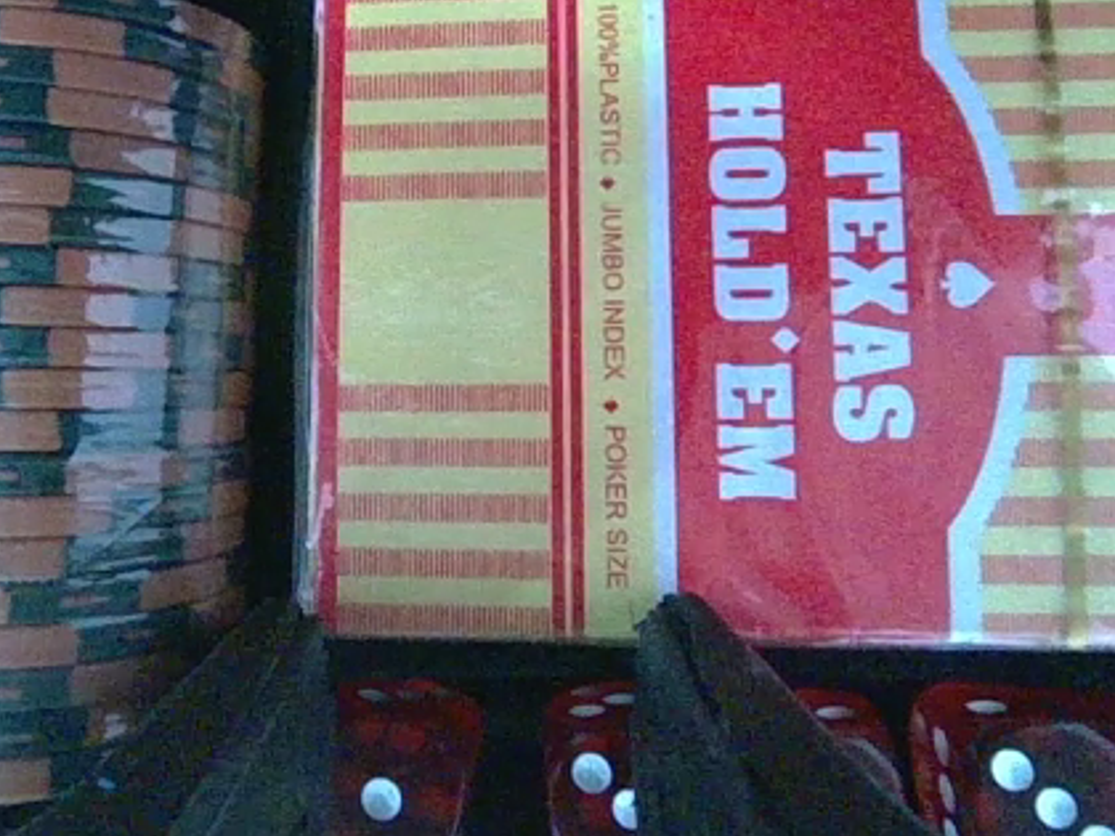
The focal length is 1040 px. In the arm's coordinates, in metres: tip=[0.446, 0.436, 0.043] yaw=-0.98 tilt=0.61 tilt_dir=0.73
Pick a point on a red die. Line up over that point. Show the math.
Red die: at (588, 720)
Going straight down, the gripper lands at: (480, 649)
Gap right in the image ≈ 0.009 m
Gap up in the image ≈ -0.008 m
Image right, in the arm's axes = (cos(yaw), sin(yaw)) = (cos(-0.98), sin(-0.98)) = (0.557, -0.830)
Image up, in the arm's axes = (-sin(yaw), cos(yaw)) = (0.830, 0.557)
Move = gap right × image right + gap up × image up = 0.009 × (0.557, -0.830) + (-0.008) × (0.830, 0.557) = (-0.002, -0.012) m
Target = tip + move = (0.446, 0.436) + (-0.002, -0.012) = (0.444, 0.424) m
Distance to move = √((-0.002)² + (-0.012)²) = 0.012 m
Lined up before the move (within 0.02 m)? 0.012 < 0.02, so yes
